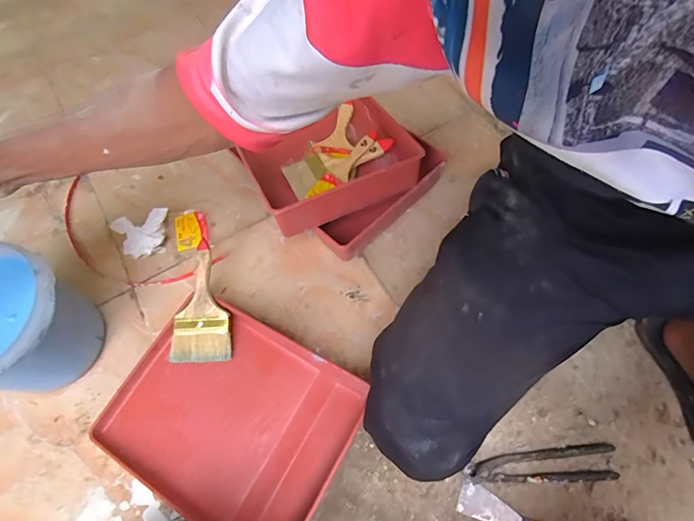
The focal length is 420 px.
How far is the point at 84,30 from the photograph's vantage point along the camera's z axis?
108.2 cm

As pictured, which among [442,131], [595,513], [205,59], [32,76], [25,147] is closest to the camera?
[205,59]

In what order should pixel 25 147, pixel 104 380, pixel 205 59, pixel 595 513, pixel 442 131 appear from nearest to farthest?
1. pixel 205 59
2. pixel 25 147
3. pixel 595 513
4. pixel 104 380
5. pixel 442 131

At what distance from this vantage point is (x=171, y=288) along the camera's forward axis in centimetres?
78.5

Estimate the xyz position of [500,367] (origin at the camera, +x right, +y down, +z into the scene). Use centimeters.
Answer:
(16.0, 11.2, 43.4)

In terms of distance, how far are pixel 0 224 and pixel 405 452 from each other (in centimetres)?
92.9

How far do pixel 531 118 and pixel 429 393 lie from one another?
0.896 ft

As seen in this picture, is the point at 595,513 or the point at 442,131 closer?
the point at 595,513

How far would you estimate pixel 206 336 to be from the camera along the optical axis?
2.218ft

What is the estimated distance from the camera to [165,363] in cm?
67.7

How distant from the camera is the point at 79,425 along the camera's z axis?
0.691m

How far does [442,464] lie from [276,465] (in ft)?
1.019

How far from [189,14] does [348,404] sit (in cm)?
100.3

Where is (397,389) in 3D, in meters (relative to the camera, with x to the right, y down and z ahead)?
(0.053, 0.136, 0.435)

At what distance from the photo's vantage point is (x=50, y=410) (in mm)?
696

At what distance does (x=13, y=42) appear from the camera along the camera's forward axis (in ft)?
3.613

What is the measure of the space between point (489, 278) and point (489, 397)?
4.87 inches

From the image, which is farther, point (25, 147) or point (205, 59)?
point (25, 147)

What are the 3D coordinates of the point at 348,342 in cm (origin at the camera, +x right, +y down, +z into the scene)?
(0.3, 14.0, 71.2)

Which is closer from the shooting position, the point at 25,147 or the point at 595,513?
the point at 25,147

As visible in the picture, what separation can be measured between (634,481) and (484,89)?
657mm

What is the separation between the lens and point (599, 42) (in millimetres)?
231

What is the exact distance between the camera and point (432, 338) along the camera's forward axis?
43.9cm
